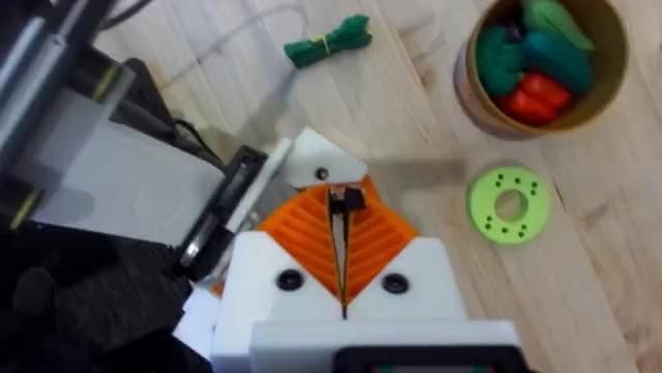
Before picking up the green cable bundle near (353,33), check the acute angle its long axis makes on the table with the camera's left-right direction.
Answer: 18 deg
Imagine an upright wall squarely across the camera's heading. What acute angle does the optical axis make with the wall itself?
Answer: 5 deg
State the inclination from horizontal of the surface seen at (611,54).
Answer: 77 deg
